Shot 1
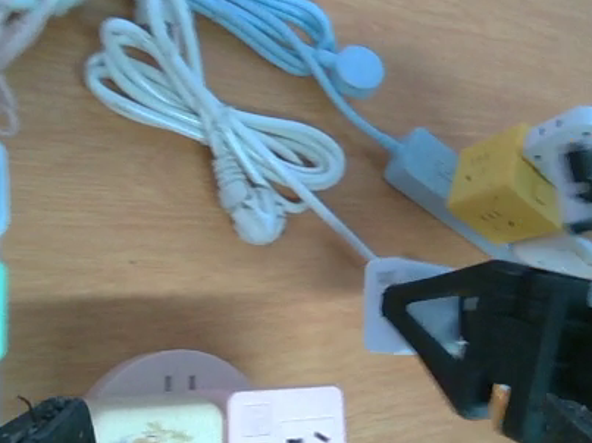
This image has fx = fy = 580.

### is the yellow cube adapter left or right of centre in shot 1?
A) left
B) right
B

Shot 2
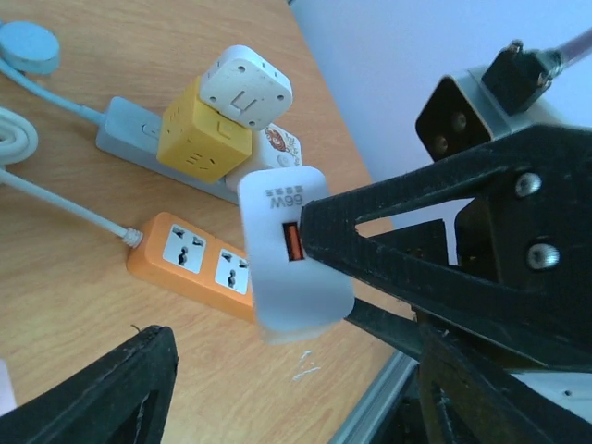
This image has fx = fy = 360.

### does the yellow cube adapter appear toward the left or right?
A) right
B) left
B

